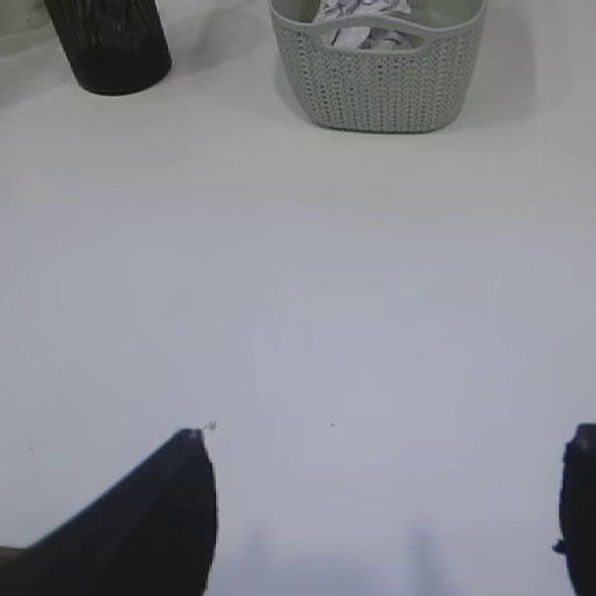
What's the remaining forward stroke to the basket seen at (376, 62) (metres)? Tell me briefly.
0.390 metres or so.

